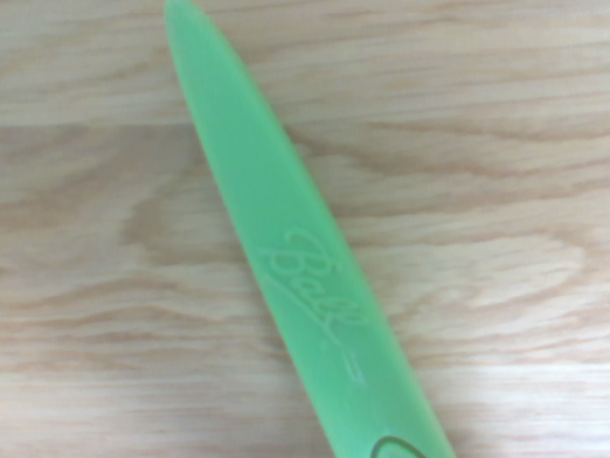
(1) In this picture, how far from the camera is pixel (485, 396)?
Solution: 6.0 in.
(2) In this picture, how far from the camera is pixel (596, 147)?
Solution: 6.0 in.
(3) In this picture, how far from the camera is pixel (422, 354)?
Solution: 6.0 in.
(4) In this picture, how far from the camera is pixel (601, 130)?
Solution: 6.0 in.
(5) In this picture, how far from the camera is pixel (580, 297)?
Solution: 6.0 in.
